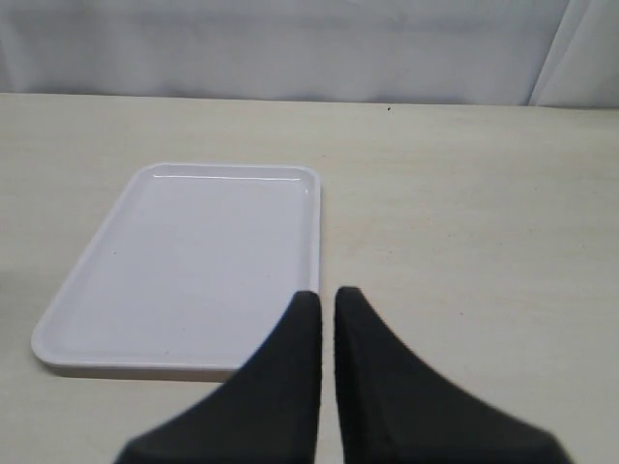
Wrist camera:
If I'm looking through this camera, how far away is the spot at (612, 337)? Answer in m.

About 0.358 m.

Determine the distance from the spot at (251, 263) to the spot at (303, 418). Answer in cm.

About 35.5 cm.

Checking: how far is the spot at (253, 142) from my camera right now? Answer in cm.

About 60.0 cm.

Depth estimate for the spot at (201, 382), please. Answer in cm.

About 32.2 cm.

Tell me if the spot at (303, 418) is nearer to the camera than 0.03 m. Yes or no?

No.

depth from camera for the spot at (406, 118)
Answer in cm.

About 66.9 cm.

